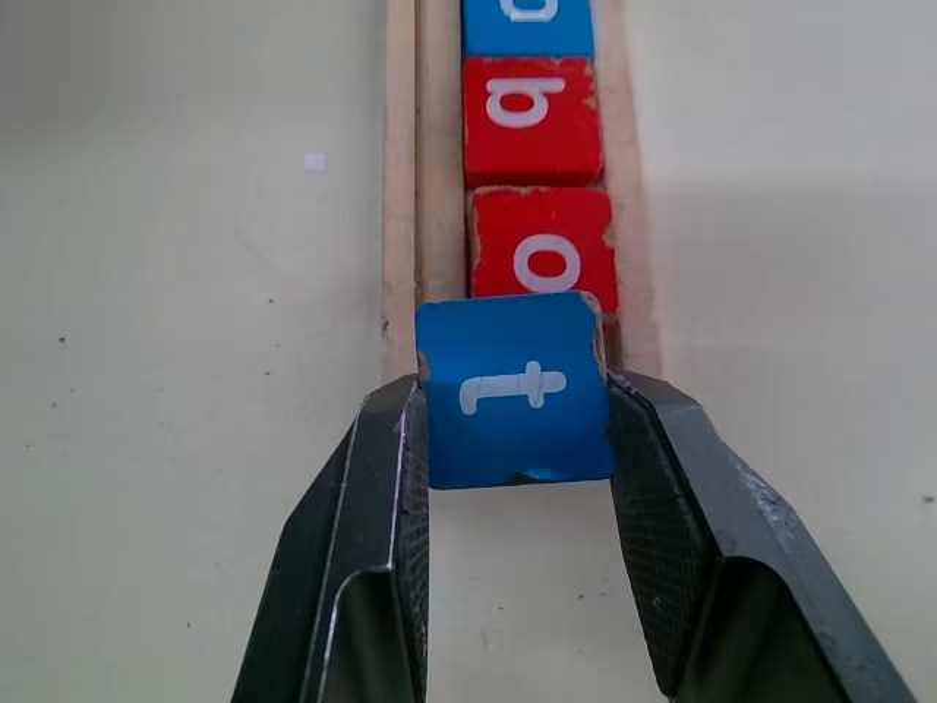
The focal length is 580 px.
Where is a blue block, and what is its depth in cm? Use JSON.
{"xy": [513, 374], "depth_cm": 9.4}
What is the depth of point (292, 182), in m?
0.136
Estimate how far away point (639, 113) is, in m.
0.139
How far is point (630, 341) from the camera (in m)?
0.123
